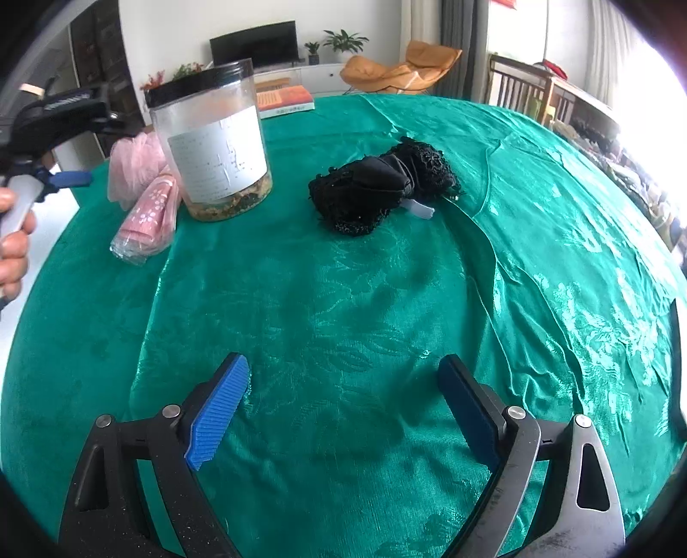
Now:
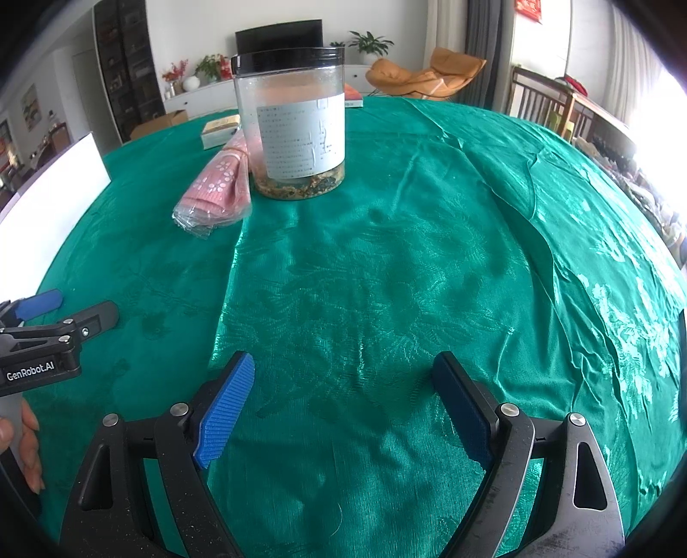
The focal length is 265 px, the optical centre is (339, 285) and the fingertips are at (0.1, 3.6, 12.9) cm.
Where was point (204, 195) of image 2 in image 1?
[136, 227]
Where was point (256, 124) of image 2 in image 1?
[171, 152]
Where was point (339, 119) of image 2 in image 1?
[254, 133]
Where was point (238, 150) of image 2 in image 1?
[171, 175]
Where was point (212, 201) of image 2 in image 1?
[143, 232]
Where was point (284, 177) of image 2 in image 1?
[204, 200]
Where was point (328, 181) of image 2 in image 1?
[249, 198]
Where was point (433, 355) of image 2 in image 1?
[321, 383]
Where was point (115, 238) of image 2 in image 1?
[77, 266]
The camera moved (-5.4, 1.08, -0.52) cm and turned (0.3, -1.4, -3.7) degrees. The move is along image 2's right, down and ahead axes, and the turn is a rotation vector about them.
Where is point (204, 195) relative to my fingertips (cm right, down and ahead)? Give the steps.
In image 1: (136, 227)
Lens distortion: too large to triangulate
Estimated depth ≈ 16.8 cm
Right of the camera ≈ -9.9 cm
Down from the camera ≈ -6.6 cm
Offset = (right, down, depth) − fingertips = (-9.9, -6.6, 16.8) − (0.1, 3.6, 12.9) = (-10.0, -10.2, 3.9) cm
Would the fingertips close on that exact spot? no
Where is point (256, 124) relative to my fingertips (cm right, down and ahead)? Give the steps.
In image 1: (171, 152)
Lens distortion: too large to triangulate
Estimated depth ≈ 15.5 cm
Right of the camera ≈ -5.8 cm
Down from the camera ≈ -11.3 cm
Offset = (right, down, depth) − fingertips = (-5.8, -11.3, 15.5) − (0.1, 3.6, 12.9) = (-5.9, -14.9, 2.6) cm
Would the fingertips close on that exact spot? no
